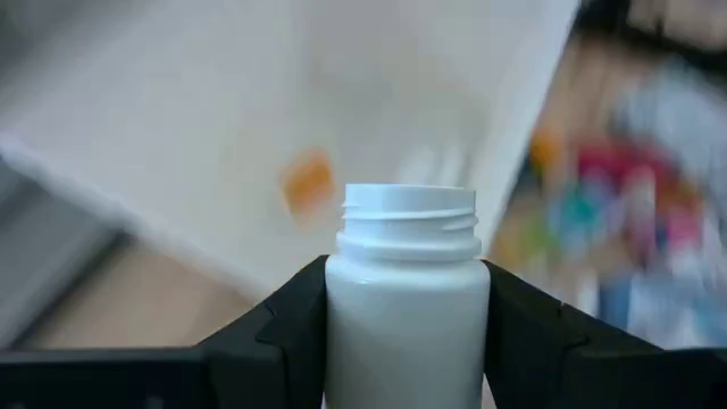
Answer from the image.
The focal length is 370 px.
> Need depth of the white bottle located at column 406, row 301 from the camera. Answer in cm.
7 centimeters.
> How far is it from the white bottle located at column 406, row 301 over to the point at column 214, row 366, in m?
0.04 meters.
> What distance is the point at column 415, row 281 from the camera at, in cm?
7 centimeters.
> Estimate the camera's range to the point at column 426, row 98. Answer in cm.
48 centimeters.
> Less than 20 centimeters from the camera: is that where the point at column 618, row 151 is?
No.
